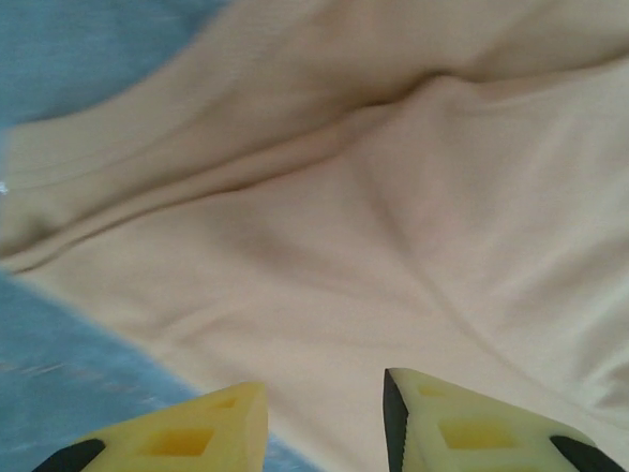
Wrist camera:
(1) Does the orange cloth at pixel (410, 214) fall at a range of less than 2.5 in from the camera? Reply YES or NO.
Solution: NO.
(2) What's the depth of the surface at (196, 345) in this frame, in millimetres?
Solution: It's about 135 mm away.
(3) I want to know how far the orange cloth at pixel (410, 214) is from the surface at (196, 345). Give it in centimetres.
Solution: The distance is about 7.9 cm.
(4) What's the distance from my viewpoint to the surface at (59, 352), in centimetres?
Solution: It's about 12.9 cm away.
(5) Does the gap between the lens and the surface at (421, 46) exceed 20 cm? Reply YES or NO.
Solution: NO.
